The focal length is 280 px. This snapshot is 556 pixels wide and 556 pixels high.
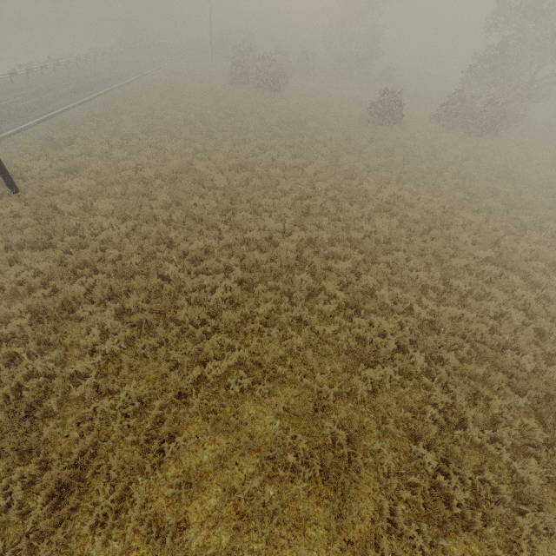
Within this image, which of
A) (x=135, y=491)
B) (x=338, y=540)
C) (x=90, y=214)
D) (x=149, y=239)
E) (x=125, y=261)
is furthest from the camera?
(x=90, y=214)

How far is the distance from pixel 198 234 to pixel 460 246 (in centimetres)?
1031

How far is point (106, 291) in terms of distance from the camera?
793 centimetres

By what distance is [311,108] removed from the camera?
25.7 m

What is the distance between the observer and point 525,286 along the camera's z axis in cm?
963

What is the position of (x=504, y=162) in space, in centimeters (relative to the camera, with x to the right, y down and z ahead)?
(1581, -810, 1942)

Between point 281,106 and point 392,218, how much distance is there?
19314mm

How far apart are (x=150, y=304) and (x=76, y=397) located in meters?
2.74

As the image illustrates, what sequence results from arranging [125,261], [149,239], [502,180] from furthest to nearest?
[502,180]
[149,239]
[125,261]

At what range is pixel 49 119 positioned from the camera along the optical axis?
59.9 feet

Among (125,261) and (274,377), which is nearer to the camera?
(274,377)

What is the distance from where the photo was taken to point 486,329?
781 cm

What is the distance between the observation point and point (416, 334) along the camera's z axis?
24.2 feet

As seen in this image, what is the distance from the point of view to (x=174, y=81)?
95.7 ft

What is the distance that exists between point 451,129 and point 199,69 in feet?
98.6

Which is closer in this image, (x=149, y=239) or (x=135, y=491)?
(x=135, y=491)

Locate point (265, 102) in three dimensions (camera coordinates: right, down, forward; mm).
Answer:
(-1124, -15624, 24812)

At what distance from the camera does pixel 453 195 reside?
14.7 meters

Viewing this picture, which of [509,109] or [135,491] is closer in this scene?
[135,491]
